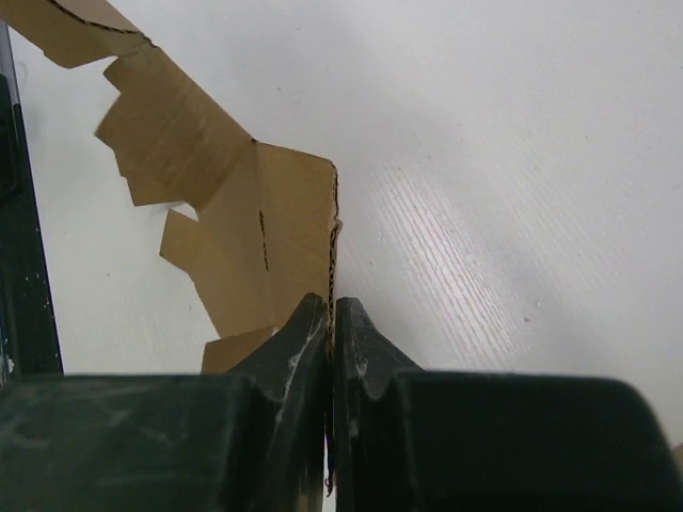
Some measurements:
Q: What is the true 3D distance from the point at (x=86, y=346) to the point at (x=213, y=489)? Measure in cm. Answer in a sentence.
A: As the crow flies, the point at (x=86, y=346) to the point at (x=213, y=489) is 42.8 cm.
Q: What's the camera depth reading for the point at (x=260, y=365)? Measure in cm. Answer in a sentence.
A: The picture puts the point at (x=260, y=365) at a depth of 8.3 cm.
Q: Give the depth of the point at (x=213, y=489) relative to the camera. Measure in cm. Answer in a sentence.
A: In camera coordinates, the point at (x=213, y=489) has a depth of 2.8 cm.
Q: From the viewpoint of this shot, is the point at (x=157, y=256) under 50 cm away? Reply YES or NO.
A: YES
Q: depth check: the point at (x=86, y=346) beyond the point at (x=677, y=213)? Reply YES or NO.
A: YES
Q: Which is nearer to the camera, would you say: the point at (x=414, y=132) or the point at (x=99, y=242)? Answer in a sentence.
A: Of the point at (x=414, y=132) and the point at (x=99, y=242), nearest the camera position is the point at (x=414, y=132).
